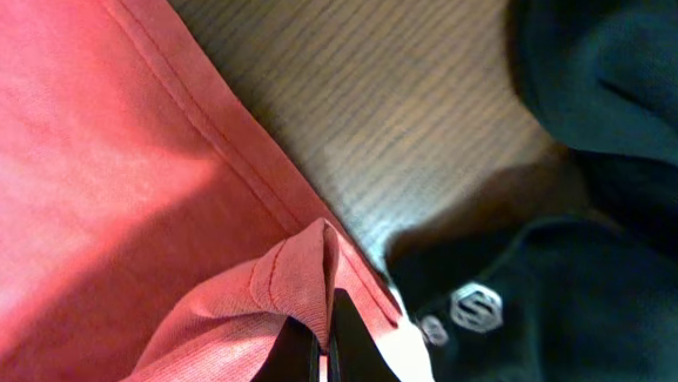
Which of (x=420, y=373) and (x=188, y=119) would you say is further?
(x=420, y=373)

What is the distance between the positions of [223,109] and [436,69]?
79 millimetres

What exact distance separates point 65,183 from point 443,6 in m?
0.152

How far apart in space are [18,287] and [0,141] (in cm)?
5.7

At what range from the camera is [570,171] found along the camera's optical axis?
0.520 feet

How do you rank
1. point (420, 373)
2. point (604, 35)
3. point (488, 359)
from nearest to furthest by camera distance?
point (604, 35)
point (488, 359)
point (420, 373)

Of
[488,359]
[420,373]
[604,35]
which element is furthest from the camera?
[420,373]

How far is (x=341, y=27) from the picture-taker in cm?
13.4

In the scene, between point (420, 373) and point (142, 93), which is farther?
point (420, 373)

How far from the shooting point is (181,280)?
150mm

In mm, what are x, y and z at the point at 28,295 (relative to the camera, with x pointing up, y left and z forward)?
(-41, 122, 144)

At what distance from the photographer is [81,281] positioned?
0.146m

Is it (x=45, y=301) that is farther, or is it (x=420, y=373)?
(x=420, y=373)

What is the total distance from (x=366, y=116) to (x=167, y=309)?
110 mm

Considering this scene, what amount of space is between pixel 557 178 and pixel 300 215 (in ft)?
0.347

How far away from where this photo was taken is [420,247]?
160 mm

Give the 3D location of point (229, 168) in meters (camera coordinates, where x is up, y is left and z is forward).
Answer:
(0.008, 0.041, 0.141)

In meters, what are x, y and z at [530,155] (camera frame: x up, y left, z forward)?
(0.014, -0.076, 0.155)

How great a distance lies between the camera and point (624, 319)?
0.457 ft

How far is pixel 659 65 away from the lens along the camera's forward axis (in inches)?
4.74

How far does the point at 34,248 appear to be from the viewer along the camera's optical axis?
140 mm

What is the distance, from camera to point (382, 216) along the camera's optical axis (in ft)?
0.508

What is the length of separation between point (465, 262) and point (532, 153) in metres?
0.051
